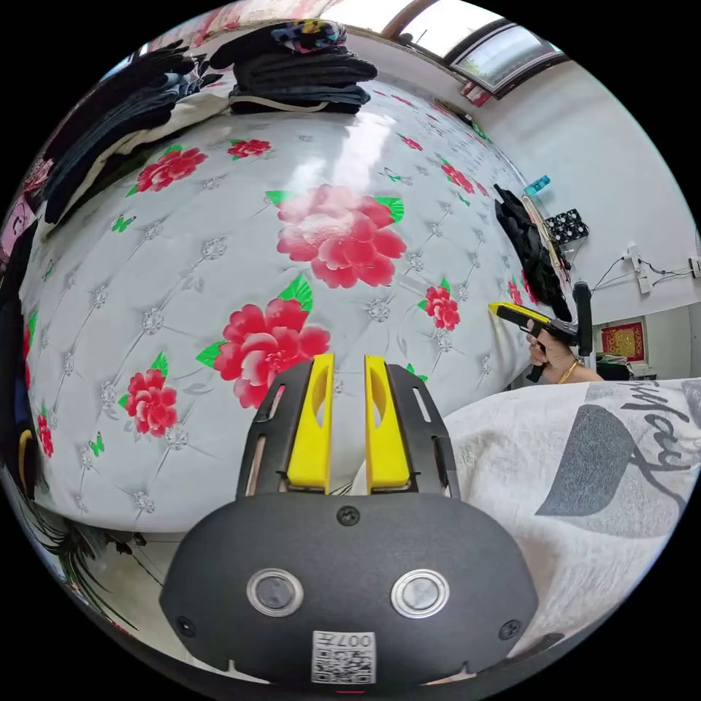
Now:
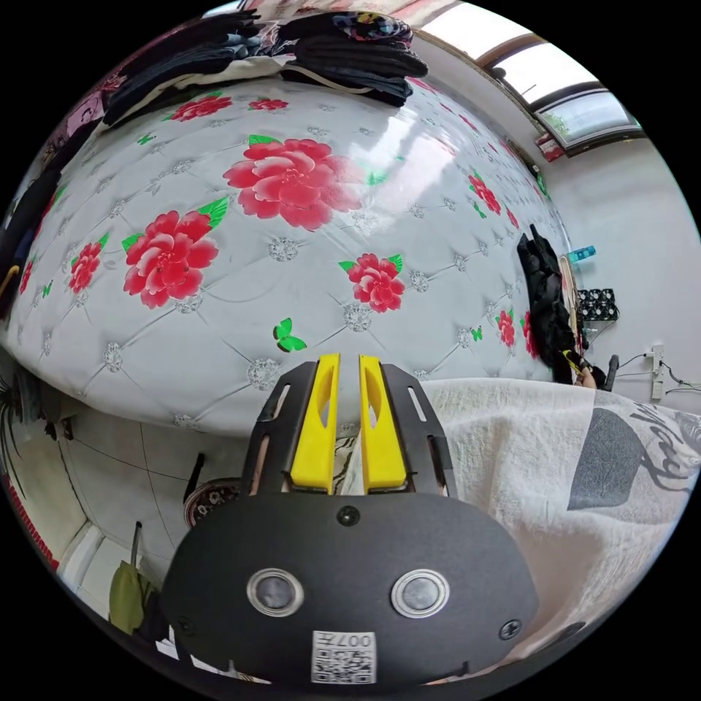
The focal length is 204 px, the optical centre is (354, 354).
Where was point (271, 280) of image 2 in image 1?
[385, 340]
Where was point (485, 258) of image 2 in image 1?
[485, 244]
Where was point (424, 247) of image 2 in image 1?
[453, 261]
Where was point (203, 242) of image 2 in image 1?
[309, 328]
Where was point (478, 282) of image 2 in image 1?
[489, 270]
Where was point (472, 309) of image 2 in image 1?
[493, 295]
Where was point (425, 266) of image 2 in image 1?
[460, 278]
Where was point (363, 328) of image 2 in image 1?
[449, 346]
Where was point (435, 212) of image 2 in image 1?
[445, 223]
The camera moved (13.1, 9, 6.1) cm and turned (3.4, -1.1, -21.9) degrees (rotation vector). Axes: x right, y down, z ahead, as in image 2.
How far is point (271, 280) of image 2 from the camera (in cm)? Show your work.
Same point in image 1: (385, 340)
Lens distortion: too large to triangulate
Depth by eye ≈ 19.5 cm
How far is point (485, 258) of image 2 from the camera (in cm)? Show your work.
Same point in image 1: (485, 244)
Lens distortion: too large to triangulate
Depth by eye ≈ 33.7 cm
